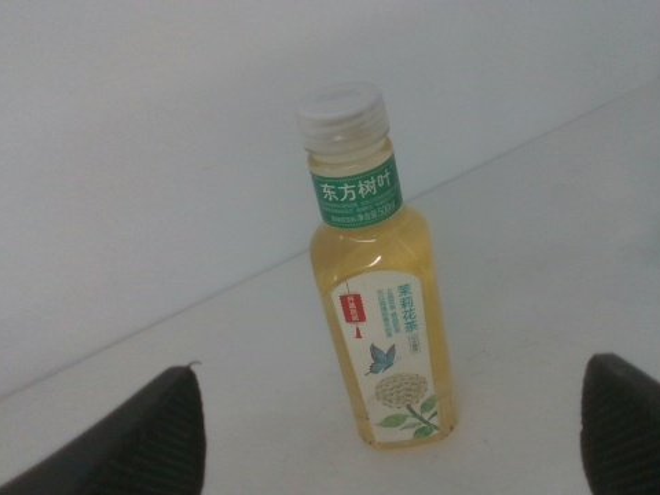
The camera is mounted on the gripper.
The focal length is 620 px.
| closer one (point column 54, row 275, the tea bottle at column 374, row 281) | The tea bottle at column 374, row 281. |
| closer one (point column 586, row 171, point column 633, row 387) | Point column 633, row 387. |
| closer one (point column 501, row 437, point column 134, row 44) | Point column 501, row 437. |
